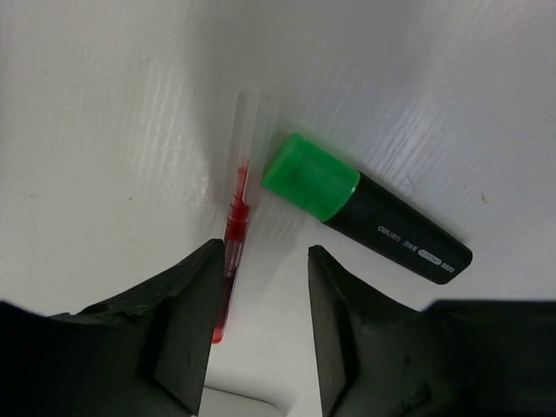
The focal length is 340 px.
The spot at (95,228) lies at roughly 166 mm from the camera.
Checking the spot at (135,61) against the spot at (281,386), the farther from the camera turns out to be the spot at (281,386).
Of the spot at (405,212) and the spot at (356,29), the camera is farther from the spot at (405,212).
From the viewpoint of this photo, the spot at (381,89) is 130 mm away.
